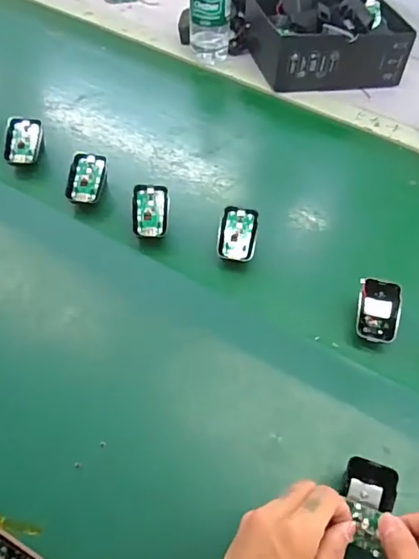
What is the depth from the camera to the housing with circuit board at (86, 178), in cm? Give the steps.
Edges: (86, 153), (86, 204)
Actual size across the line of sight ≈ 6.6 cm
Size in the image = 204 - 153 = 51 px
Focal length ≈ 470 px
Distance from the camera = focal length * actual size / size in the image = 470 * 6.6 / 51 = 60.8 cm
